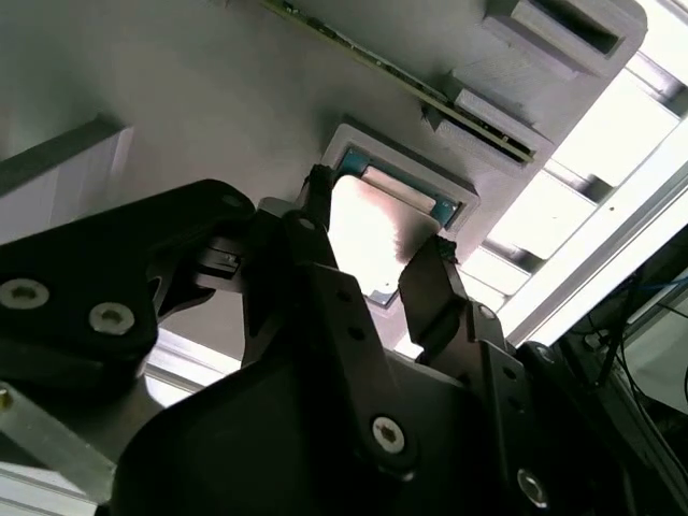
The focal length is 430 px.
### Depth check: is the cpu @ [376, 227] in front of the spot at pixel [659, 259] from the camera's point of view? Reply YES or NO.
YES

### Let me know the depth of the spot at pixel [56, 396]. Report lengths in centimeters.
About 6.2 cm from the camera.

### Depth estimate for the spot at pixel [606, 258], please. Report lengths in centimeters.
I'd estimate 18.6 cm.

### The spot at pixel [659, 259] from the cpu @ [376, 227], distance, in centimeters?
Around 120.4 cm, point to point.

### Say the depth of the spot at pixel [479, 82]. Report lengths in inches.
It's 5.7 in away.

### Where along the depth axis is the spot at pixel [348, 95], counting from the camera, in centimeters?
Its depth is about 14.9 cm.

